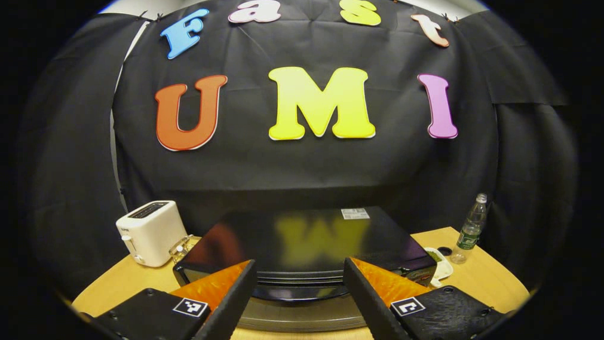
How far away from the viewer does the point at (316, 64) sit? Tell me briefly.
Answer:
The z-distance from the camera to the point at (316, 64) is 525 millimetres.
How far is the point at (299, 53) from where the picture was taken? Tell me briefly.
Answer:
The depth of the point at (299, 53) is 514 millimetres.
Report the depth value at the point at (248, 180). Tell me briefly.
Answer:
The distance between the lens and the point at (248, 180) is 536 millimetres.
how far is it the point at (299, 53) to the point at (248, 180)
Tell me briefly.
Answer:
The straight-line distance between the point at (299, 53) and the point at (248, 180) is 491 millimetres.
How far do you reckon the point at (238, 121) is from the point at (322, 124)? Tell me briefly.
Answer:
Straight-line distance, the point at (238, 121) to the point at (322, 124): 251 millimetres.
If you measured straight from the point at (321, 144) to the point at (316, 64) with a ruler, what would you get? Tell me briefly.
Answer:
The point at (321, 144) and the point at (316, 64) sit about 301 millimetres from each other.
